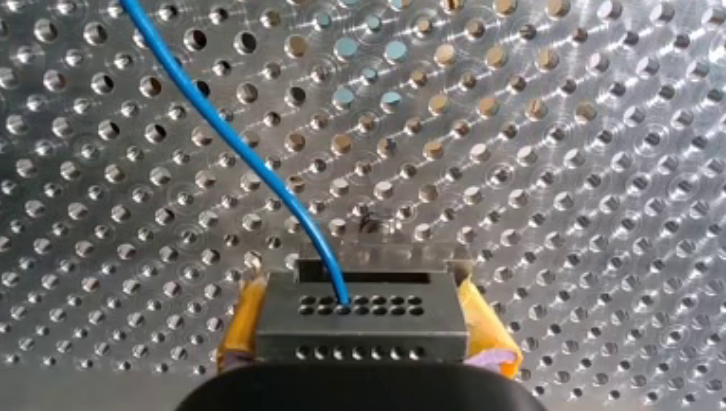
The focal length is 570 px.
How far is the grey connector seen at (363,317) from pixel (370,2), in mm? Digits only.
150
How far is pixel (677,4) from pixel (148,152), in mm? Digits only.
222
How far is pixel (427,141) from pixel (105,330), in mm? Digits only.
190
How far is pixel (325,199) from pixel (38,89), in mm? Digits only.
128
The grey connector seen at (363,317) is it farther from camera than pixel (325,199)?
nope
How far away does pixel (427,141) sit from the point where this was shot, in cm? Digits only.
24.6
